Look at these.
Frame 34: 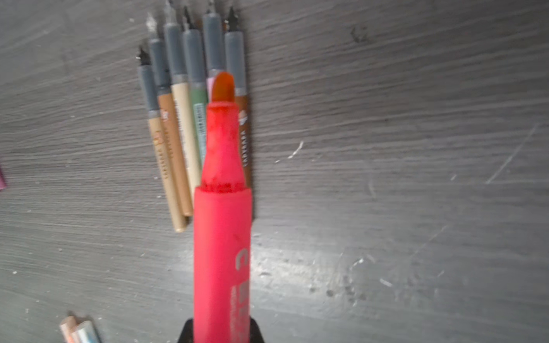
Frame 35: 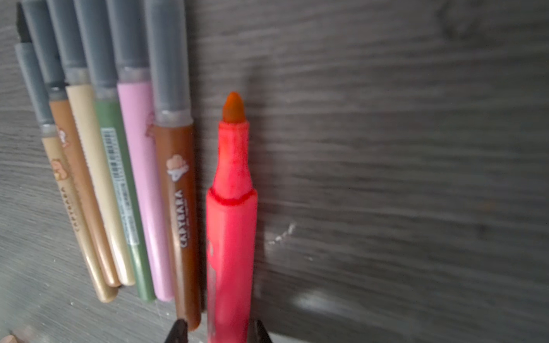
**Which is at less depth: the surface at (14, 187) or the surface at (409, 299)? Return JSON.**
{"result": "surface at (409, 299)"}

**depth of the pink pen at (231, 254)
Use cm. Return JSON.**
{"result_cm": 7.6}

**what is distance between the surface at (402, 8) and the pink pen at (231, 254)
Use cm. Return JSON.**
{"result_cm": 6.8}

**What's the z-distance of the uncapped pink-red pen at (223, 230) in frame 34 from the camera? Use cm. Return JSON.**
{"result_cm": 5.9}

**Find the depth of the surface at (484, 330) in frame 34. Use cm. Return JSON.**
{"result_cm": 16.1}

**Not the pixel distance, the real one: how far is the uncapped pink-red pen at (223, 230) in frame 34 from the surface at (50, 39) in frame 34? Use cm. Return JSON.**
{"result_cm": 23.3}

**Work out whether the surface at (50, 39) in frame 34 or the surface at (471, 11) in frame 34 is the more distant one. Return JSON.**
{"result": "surface at (50, 39) in frame 34"}

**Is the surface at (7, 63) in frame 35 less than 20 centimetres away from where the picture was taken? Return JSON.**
{"result": true}

